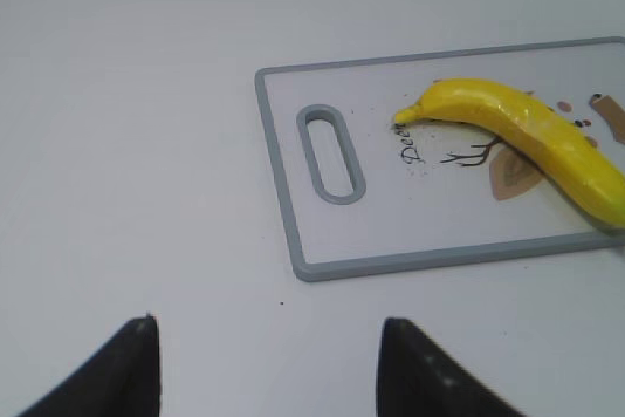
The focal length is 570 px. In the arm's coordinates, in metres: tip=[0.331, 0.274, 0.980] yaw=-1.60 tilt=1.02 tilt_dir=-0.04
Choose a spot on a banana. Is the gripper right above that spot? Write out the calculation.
Banana: at (485, 103)
Spot straight below the gripper: below the image
Offset right in the image ~ 0.177 m
Offset up in the image ~ 0.299 m
Image right, in the arm's axes = (cos(yaw), sin(yaw)) = (cos(-1.60), sin(-1.60)) = (-0.029, -1.000)
Image up, in the arm's axes = (-sin(yaw), cos(yaw)) = (1.000, -0.029)
Move = offset right * image right + offset up * image up = 0.177 * (-0.029, -1.000) + 0.299 * (1.000, -0.029) = (0.294, -0.186) m
Goal = tip + move = (0.331, 0.274) + (0.294, -0.186) = (0.625, 0.088) m
Length of the move = sqrt(0.294**2 + (-0.186)**2) = 0.348 m
Lined up (within 0.02 m)? 0.348 >= 0.02, so no
